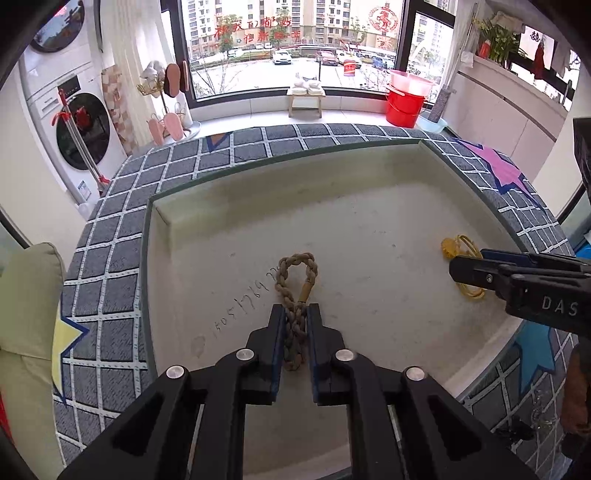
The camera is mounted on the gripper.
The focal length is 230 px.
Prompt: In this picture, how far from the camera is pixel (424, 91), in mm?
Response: 1224 mm

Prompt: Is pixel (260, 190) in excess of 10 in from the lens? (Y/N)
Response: N

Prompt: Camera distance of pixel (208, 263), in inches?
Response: 6.2 in

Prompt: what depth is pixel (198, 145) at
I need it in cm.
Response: 25.8 cm

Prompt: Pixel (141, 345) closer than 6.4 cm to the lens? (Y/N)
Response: N

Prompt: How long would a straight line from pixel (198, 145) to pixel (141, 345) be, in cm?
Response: 24.9 cm

